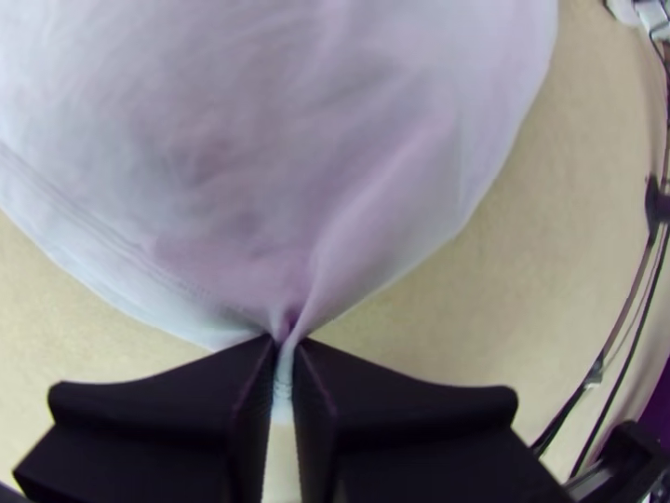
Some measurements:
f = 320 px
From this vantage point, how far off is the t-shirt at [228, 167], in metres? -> Maybe 0.099 metres.
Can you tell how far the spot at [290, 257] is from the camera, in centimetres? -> 10.9 centimetres from the camera.
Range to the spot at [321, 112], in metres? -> That's 0.103 metres.
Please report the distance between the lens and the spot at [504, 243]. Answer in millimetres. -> Its depth is about 134 millimetres.
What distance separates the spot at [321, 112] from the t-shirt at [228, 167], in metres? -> roughly 0.037 metres
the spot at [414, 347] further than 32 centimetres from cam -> no
